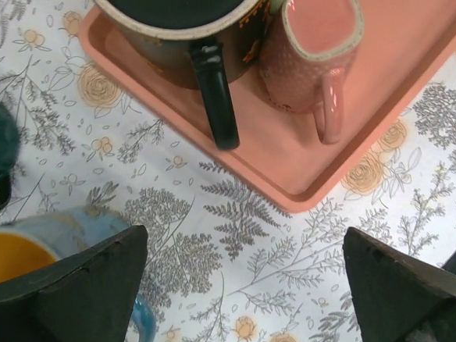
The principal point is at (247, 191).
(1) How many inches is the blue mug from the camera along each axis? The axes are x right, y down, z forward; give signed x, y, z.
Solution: -4.5, 1.0, 7.3
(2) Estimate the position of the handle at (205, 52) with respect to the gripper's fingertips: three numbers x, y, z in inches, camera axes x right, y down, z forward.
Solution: -0.8, -3.5, 0.9
